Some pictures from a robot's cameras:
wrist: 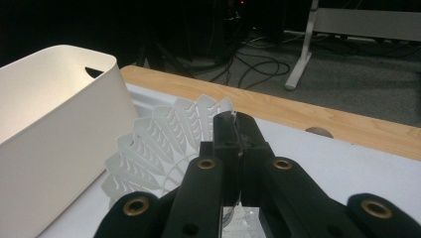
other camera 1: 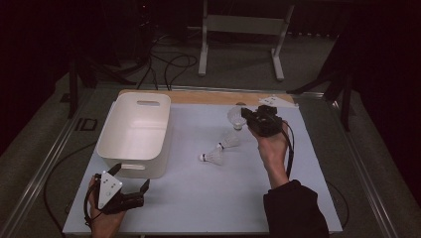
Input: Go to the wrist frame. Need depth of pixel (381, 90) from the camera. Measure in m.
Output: Estimated at 1.32m.
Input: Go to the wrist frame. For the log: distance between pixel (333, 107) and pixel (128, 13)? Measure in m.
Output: 1.43m or so.
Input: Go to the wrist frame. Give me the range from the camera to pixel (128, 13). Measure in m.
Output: 1.43m or so.
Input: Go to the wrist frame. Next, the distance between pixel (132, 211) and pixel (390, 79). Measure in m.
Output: Just about 1.79m.
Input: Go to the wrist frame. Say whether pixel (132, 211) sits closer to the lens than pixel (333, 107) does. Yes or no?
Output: Yes
